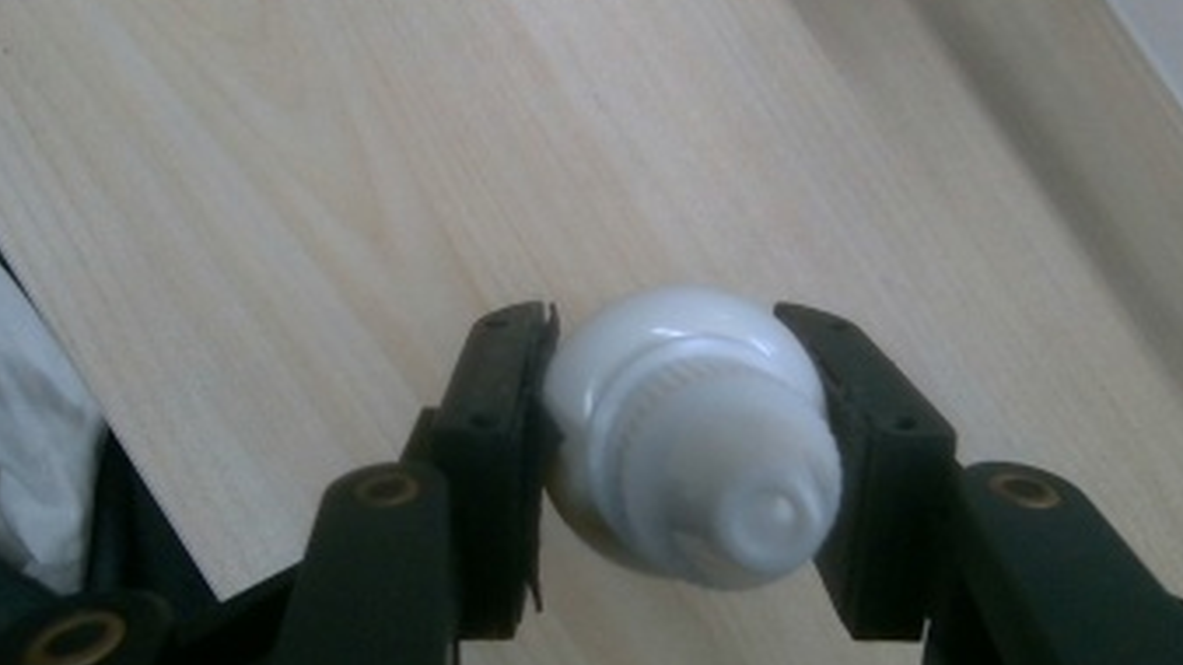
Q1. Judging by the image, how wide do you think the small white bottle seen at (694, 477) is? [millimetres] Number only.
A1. 27

